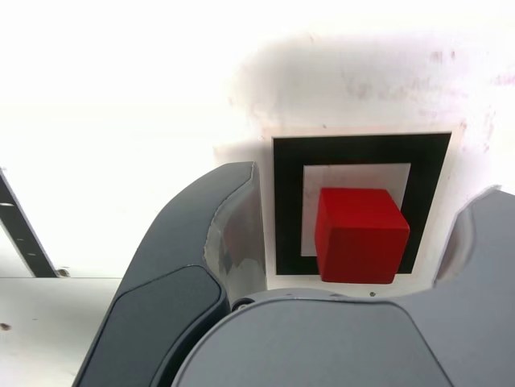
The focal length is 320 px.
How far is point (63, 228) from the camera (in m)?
0.217
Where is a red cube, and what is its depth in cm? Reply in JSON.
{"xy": [360, 233], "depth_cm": 16.0}
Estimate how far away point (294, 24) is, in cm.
14.6
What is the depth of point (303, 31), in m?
0.148
